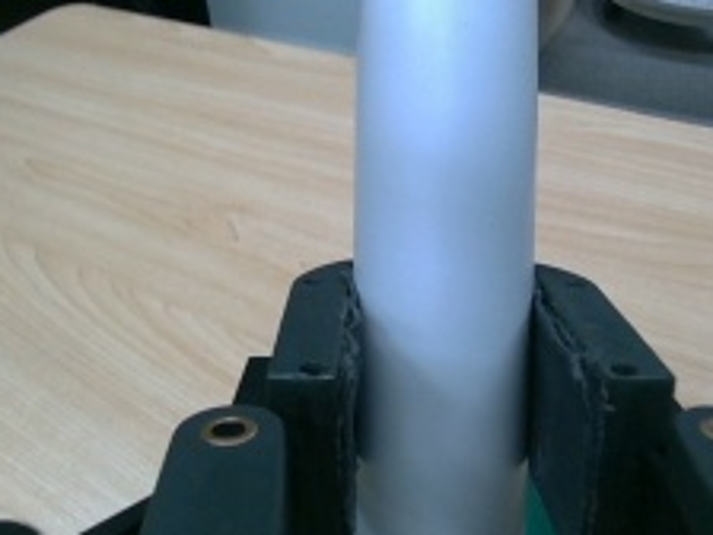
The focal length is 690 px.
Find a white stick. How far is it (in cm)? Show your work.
Position in the image: (447, 119)
Edges: (356, 276), (528, 277)
Size in pixels = sqrt((528 - 356)**2 + (277 - 276)**2) = 172 px
Real size ~ 2.3 cm
Distance from the camera = focal length * real size / size in pixels = 690 * 2.3 / 172 = 9.2 cm
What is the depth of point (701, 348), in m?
0.270
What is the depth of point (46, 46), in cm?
50.6
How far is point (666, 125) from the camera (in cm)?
38.6
